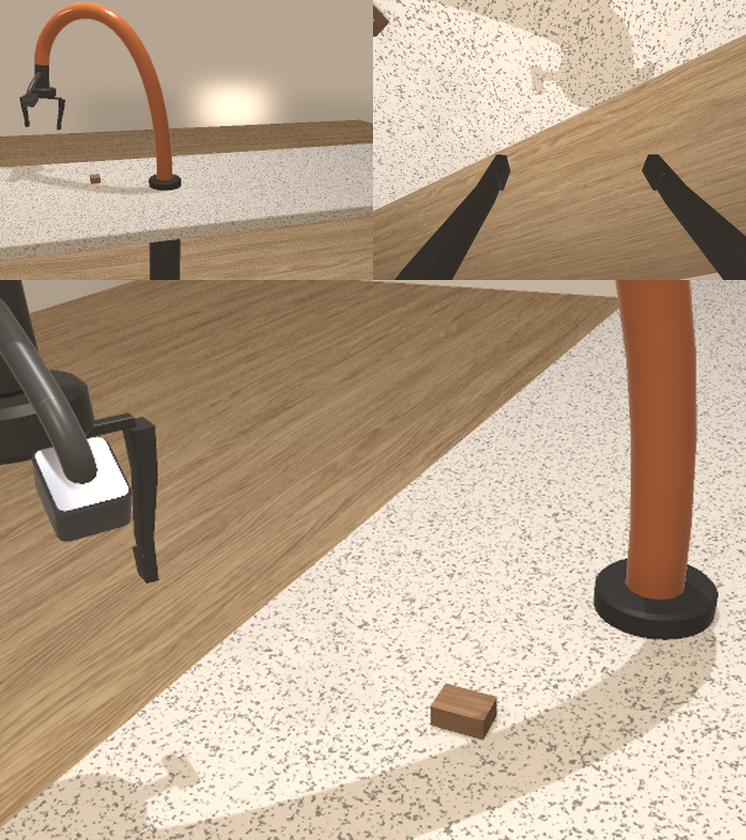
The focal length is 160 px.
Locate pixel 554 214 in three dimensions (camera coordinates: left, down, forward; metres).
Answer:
(0.062, 0.842, 1.776)

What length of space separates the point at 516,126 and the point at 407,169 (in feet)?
0.714

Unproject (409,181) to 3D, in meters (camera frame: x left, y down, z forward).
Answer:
(0.275, 0.076, 0.290)

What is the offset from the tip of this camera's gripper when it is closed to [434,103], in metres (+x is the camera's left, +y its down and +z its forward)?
(0.181, -0.066, 0.100)

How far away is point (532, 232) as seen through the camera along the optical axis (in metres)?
1.962

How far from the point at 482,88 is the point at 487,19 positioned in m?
0.076

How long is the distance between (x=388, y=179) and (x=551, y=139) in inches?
39.07

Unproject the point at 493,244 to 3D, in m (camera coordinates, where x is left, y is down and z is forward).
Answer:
(0.882, 1.398, 2.107)

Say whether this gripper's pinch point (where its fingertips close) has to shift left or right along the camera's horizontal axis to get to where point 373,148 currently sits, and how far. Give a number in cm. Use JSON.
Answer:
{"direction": "left", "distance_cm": 30.7}

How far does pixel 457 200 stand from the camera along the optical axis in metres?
1.614

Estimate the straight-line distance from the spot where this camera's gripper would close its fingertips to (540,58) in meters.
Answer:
0.140

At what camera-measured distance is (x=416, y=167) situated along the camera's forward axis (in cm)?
27.3

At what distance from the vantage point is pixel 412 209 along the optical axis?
1.675m

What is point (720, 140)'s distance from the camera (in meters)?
1.280

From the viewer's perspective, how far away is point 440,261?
0.197ft

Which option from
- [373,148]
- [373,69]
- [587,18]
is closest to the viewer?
[587,18]

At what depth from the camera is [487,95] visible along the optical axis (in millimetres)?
209

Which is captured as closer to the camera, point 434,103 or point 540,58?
point 540,58

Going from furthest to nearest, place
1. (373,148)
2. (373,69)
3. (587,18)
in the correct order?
(373,148) → (373,69) → (587,18)

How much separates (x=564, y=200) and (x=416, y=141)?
1.566 meters

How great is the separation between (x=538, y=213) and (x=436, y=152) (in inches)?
66.79

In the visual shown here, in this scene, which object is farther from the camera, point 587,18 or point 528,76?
point 528,76

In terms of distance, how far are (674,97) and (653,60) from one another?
1.134 meters

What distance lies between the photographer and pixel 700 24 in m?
0.173

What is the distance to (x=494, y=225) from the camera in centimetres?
186.8
